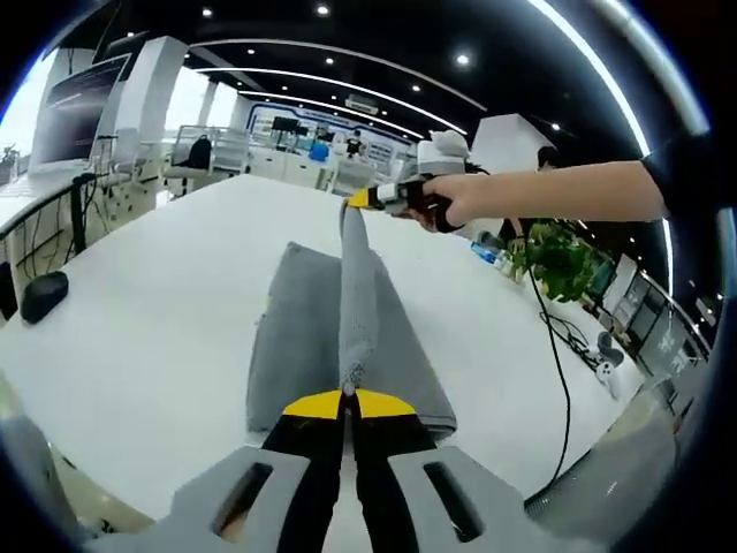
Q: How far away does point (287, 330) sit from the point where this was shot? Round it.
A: About 27 cm
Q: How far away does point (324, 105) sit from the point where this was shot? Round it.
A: About 518 cm
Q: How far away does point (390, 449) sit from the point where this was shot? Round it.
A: About 6 cm
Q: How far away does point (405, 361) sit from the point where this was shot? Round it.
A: About 27 cm
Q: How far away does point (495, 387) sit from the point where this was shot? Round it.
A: About 29 cm
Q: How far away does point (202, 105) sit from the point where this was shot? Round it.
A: About 363 cm
